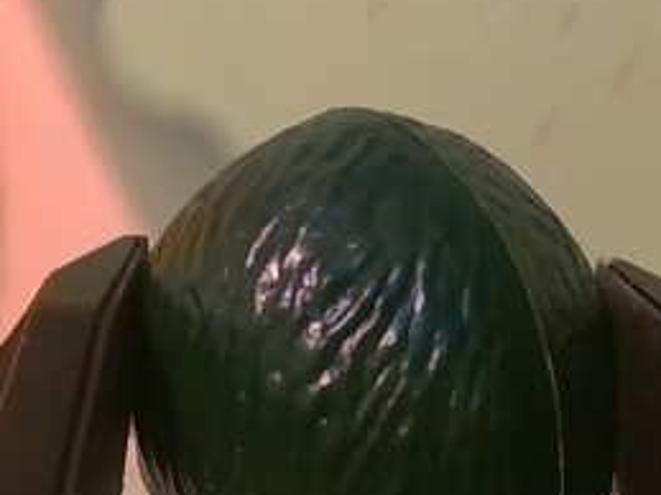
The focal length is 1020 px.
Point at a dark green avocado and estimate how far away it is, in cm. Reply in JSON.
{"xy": [378, 404], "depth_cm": 9.6}
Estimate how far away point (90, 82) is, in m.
0.218
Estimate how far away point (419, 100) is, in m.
0.193
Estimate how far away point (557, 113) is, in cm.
18.4
